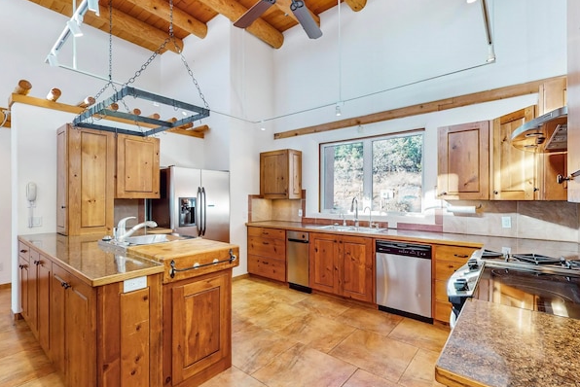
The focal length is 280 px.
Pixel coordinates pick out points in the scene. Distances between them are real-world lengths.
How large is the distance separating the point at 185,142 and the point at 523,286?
4718 millimetres

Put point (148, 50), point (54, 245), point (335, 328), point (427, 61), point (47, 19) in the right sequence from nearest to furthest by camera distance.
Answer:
point (54, 245)
point (335, 328)
point (427, 61)
point (47, 19)
point (148, 50)

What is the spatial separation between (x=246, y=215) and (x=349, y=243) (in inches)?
80.3

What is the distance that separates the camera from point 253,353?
2.50 metres

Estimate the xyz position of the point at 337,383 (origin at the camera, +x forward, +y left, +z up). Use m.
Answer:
(2.10, -0.35, -1.43)

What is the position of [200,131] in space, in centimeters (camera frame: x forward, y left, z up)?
(503, 158, 109)

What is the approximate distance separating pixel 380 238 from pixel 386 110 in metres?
1.85

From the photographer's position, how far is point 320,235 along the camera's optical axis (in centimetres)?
385

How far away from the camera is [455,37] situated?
352cm

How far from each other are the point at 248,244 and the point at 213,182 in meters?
1.23

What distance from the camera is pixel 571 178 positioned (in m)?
1.21

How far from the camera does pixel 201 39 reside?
5.22m

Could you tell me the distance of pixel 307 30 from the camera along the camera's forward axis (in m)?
2.85

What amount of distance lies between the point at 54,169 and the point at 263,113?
323cm

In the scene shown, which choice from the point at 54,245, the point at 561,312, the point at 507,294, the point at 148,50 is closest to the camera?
the point at 561,312

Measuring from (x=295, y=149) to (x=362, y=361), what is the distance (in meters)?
3.45

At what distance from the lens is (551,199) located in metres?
2.43

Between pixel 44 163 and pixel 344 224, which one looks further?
pixel 344 224

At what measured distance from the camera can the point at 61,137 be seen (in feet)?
10.4

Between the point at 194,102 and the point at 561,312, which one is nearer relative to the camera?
the point at 561,312

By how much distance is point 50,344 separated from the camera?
2155mm

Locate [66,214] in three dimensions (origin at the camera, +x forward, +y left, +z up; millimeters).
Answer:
(3038, 2405, -227)
